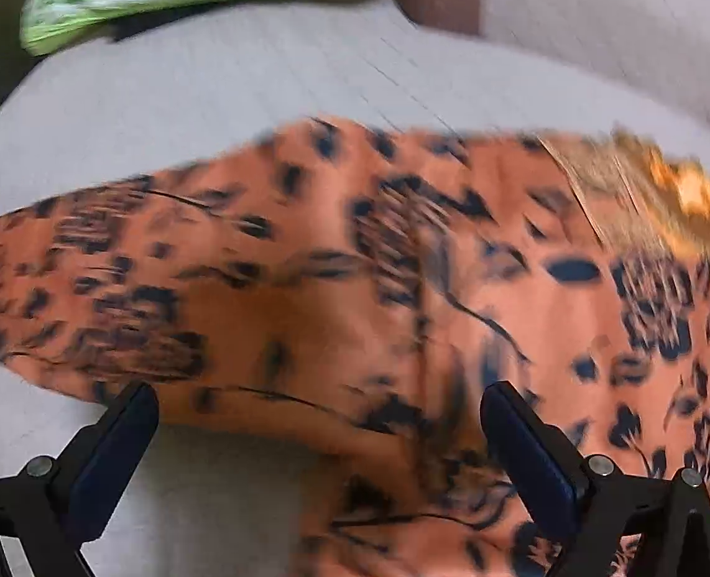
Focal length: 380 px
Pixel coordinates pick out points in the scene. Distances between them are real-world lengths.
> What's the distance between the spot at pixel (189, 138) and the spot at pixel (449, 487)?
27.1 centimetres
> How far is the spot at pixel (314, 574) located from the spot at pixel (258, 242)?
16.3 centimetres
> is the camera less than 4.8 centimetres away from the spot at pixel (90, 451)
no
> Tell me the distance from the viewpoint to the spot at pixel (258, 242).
19.3 centimetres
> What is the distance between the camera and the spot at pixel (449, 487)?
13.8 centimetres
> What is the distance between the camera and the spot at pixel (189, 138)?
24.3 centimetres
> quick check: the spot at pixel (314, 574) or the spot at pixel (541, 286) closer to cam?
the spot at pixel (314, 574)
